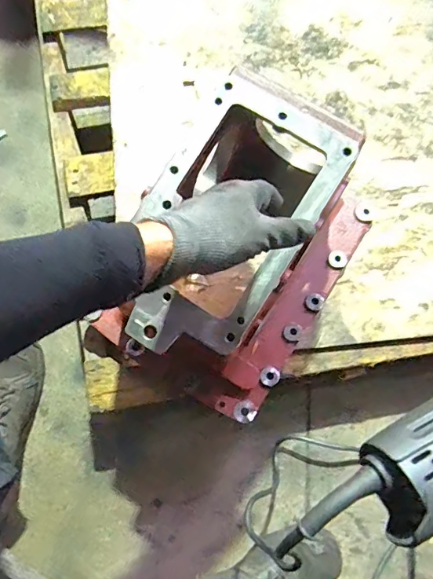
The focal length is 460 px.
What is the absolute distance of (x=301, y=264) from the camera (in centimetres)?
65.9

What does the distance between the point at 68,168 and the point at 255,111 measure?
377 mm

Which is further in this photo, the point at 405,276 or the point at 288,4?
the point at 288,4

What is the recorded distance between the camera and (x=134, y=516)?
0.681 m

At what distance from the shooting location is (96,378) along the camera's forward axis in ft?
2.097

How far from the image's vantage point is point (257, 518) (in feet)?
2.224

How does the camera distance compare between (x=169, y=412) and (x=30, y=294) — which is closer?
(x=30, y=294)

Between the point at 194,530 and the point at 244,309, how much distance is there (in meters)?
0.403

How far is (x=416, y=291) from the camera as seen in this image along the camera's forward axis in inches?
26.41

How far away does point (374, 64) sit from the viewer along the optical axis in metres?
0.785

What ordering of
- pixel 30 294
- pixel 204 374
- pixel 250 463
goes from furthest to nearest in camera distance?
pixel 250 463 > pixel 204 374 > pixel 30 294

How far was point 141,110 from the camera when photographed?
0.750 metres

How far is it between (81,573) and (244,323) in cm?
47.8

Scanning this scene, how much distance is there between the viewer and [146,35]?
789mm

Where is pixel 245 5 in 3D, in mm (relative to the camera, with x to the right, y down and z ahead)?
(51, -500, 810)

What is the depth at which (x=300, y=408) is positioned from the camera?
2.334ft

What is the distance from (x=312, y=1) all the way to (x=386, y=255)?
0.489 metres

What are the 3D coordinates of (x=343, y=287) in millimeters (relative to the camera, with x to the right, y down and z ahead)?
(187, -3, 669)

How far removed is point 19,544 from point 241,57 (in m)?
0.847

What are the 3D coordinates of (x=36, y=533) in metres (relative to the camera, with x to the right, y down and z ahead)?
(-0.266, 0.360, 0.669)

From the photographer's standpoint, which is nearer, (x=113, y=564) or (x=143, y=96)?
(x=113, y=564)

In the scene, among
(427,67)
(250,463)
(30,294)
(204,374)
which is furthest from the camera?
(427,67)

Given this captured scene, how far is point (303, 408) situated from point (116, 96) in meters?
0.589
